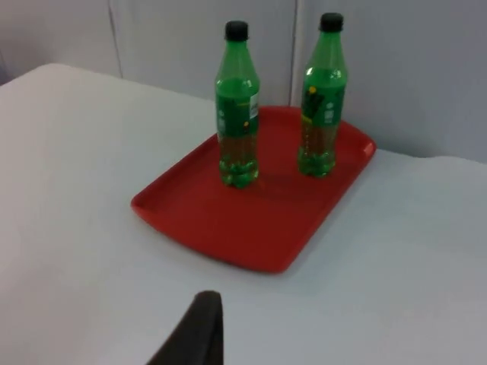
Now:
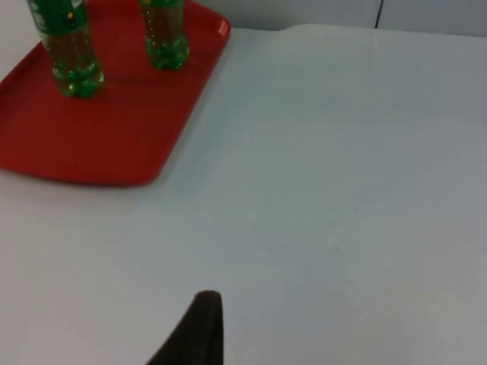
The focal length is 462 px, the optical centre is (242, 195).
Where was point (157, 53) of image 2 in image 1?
[306, 161]
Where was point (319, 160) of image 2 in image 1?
[444, 290]
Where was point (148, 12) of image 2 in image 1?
[306, 128]
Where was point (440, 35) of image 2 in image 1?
out of view
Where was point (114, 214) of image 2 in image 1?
[243, 294]
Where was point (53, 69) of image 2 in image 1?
[220, 161]
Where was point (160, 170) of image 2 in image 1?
[289, 264]
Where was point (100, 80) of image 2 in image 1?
[255, 176]
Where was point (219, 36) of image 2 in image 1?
[363, 154]
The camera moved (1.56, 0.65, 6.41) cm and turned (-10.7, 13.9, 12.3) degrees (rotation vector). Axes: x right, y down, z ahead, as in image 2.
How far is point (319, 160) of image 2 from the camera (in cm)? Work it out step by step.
Match in image 1: (444, 290)
Lens distortion: small
Corrected for the turn = (444, 290) rotated by (10.7, -13.9, -12.3) degrees = (325, 169)
Shift in y = 169 - 160 = 9 px, too small to triangulate
Estimated depth ≈ 54.1 cm
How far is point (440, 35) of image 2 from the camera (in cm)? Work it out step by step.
Match in image 1: out of view, so can't triangulate
Estimated depth ≈ 70.9 cm
